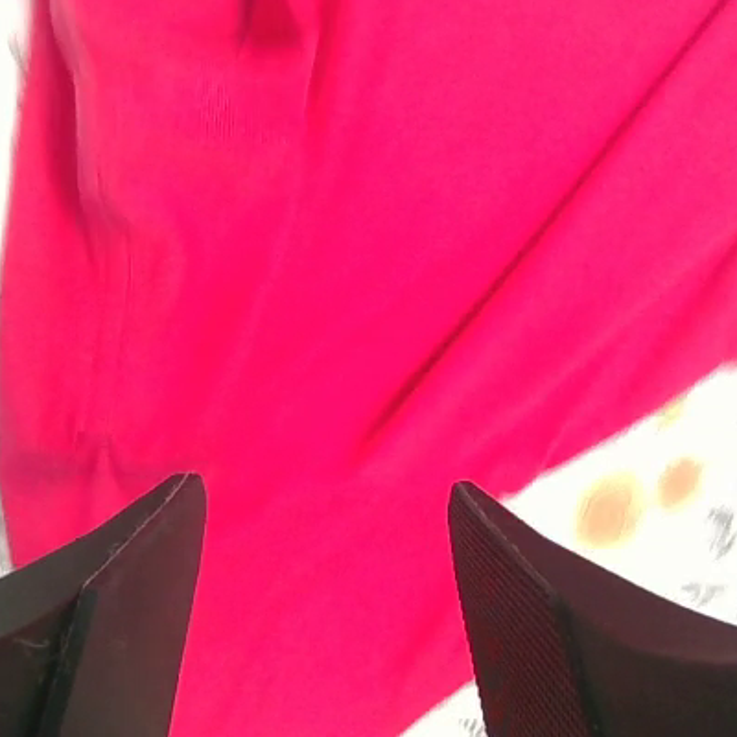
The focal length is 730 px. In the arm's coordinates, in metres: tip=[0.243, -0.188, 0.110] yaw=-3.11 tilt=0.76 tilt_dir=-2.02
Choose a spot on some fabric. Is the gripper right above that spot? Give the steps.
Fabric: pixel (371, 234)
Going straight down, the gripper lands at: (204, 404)
Error right in the picture ~ 0.056 m
Error up in the picture ~ 0.054 m
Picture right, in the arm's axes = (cos(yaw), sin(yaw)) = (cos(-3.11), sin(-3.11)) = (-1.000, -0.032)
Picture up, in the arm's axes = (-sin(yaw), cos(yaw)) = (0.032, -1.000)
Move = error right * picture right + error up * picture up = 0.056 * (-1.000, -0.032) + 0.054 * (0.032, -1.000) = (-0.054, -0.056) m
Goal = tip + move = (0.243, -0.188) + (-0.054, -0.056) = (0.189, -0.244) m
Length of the move = sqrt((-0.054)**2 + (-0.056)**2) = 0.078 m
Lined up (within 0.02 m)? 0.078 >= 0.02, so no
